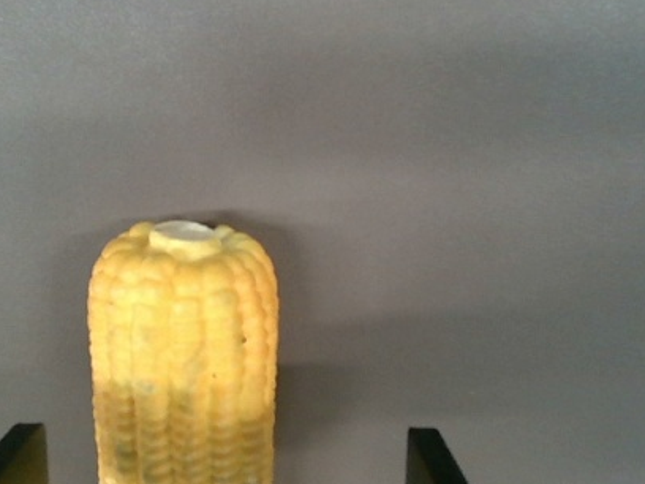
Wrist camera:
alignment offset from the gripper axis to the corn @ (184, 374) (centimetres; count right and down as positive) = (-1, -3)
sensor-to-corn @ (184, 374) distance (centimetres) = 14
